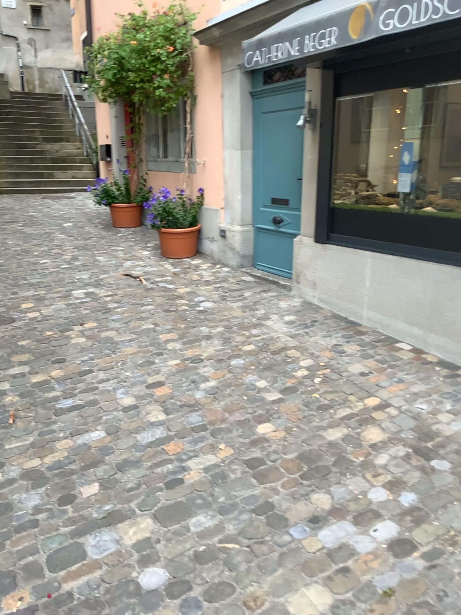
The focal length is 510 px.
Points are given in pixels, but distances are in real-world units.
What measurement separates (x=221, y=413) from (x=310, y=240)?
7.13 feet

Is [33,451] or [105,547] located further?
[33,451]

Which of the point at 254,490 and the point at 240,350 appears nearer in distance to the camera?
the point at 254,490

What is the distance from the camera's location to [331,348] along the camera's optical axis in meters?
3.63

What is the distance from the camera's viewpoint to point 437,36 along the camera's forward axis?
2.66m

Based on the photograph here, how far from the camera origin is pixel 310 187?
445 centimetres

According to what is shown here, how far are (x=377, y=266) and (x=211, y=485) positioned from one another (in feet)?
7.55

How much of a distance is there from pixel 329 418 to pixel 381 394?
441 millimetres

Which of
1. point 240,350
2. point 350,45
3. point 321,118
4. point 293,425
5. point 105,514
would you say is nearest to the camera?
point 105,514

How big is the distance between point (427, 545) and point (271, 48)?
10.1 ft

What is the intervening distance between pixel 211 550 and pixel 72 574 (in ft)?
1.66

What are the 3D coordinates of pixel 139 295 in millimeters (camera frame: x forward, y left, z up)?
(4688, 830, 48)

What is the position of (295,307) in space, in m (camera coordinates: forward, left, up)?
(4.44, -0.57, -0.06)

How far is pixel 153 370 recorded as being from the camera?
130 inches

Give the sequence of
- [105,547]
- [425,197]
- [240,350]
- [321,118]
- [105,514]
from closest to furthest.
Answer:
[105,547], [105,514], [240,350], [425,197], [321,118]

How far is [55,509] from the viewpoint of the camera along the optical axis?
2135 mm

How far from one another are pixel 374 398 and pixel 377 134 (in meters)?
2.37

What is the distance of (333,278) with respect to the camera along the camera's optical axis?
4328mm

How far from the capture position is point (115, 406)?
2.90 metres

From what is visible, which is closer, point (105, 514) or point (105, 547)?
point (105, 547)

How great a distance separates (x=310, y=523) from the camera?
205 centimetres

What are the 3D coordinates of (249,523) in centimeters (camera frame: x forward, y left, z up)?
(205, -8, -90)

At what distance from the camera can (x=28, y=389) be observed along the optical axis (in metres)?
3.07
